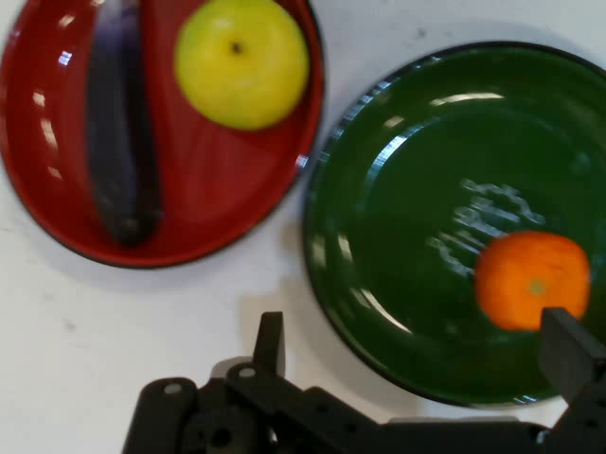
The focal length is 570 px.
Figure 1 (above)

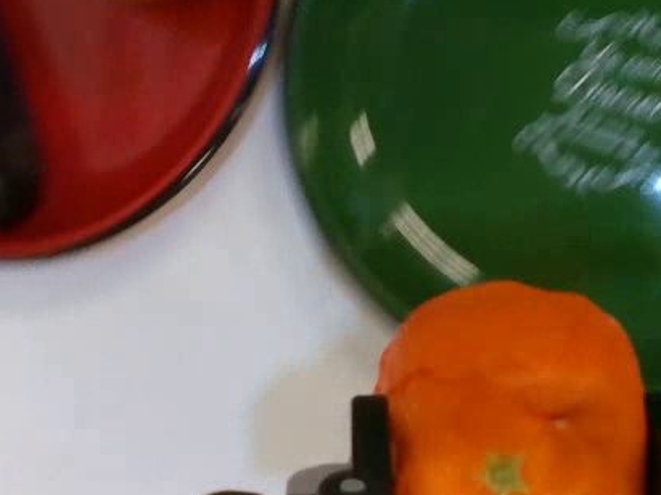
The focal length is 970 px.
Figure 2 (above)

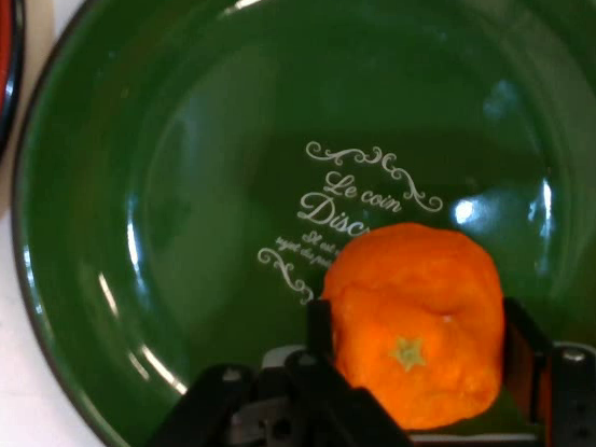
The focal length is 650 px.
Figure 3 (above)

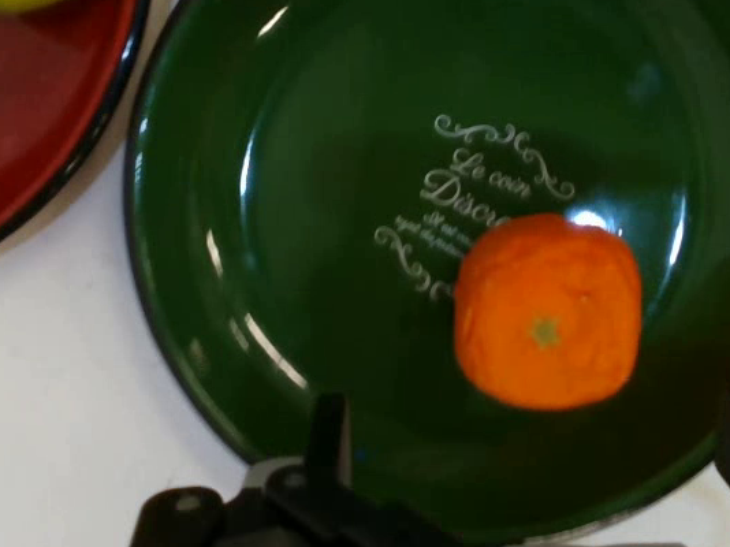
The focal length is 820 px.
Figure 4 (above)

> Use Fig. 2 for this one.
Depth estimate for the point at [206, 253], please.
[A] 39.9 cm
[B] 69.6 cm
[A]
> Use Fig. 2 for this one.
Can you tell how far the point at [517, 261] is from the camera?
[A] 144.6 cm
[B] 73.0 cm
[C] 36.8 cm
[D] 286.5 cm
[C]
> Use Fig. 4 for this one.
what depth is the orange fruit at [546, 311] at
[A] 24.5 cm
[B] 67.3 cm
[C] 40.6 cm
[A]
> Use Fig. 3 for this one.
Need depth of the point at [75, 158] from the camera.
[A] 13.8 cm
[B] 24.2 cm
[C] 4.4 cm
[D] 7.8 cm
[B]
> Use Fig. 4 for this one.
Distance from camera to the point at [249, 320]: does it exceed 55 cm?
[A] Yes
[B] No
[B]
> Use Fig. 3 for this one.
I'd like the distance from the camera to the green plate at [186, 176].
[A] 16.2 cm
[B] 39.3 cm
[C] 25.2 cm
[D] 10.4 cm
[C]
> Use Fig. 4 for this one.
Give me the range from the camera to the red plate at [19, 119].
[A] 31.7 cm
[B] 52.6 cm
[A]
